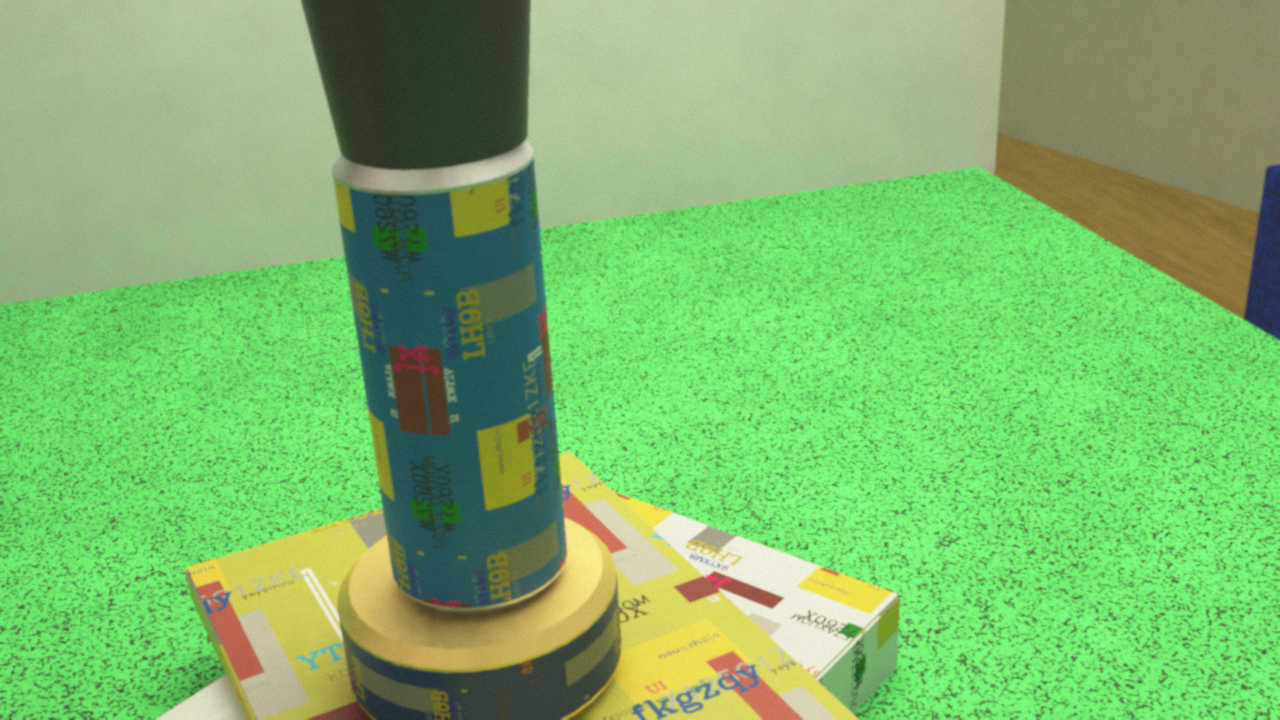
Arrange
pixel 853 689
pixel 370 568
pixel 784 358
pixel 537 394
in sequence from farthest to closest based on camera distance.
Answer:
pixel 784 358 > pixel 853 689 > pixel 370 568 > pixel 537 394

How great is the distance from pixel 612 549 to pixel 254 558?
12.9cm

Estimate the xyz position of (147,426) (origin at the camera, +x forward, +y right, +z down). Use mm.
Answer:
(694, -246, 33)

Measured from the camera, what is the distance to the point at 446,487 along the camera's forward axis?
381 mm

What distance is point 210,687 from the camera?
45.5 centimetres

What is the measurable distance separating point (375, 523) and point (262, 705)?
0.342 ft

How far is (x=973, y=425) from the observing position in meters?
0.653

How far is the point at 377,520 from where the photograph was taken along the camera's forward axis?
521 mm

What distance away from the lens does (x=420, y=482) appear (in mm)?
383

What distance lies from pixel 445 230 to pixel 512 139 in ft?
0.098

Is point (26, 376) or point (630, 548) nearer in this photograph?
point (630, 548)

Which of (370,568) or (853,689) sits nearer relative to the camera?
(370,568)

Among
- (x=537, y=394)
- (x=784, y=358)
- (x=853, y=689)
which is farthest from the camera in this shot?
(x=784, y=358)

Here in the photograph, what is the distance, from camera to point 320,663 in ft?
1.456

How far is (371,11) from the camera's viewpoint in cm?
32.7

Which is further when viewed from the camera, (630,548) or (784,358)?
(784,358)

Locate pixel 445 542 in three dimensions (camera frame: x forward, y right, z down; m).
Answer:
(0.389, -0.054, 0.051)

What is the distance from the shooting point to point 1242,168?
3.387 meters

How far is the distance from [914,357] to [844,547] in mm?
184

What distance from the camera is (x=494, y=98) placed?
0.346 meters

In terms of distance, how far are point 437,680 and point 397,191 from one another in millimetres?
139

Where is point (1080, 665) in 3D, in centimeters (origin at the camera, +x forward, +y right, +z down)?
(49.1, 15.5, 10.8)

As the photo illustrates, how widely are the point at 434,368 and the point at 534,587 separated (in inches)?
3.06
